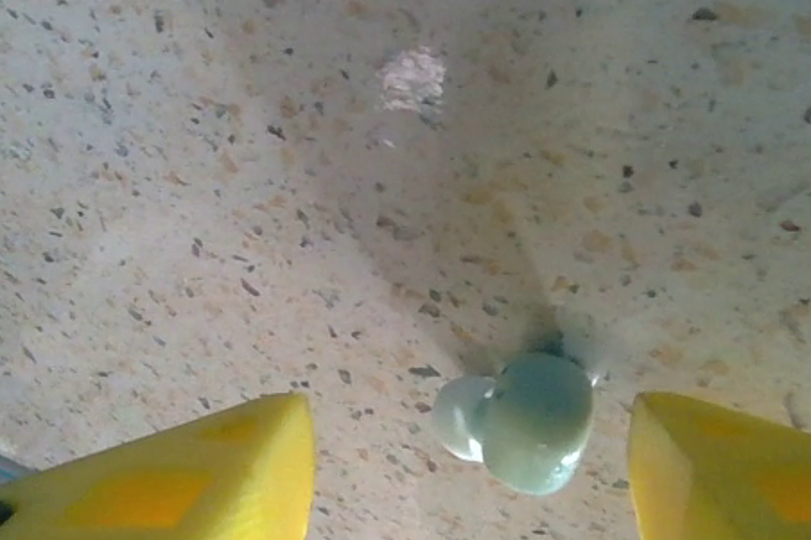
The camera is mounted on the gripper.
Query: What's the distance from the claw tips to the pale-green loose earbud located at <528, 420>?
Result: 0.8 centimeters
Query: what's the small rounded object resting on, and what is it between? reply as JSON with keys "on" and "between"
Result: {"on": "speckled stone-like surface", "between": "the two yellow gripper fingers"}
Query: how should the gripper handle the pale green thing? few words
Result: Center it, then close gently; smooth and rounded.
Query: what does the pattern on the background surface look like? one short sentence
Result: It's a pale surface scattered with small dark grey and tan flecks.
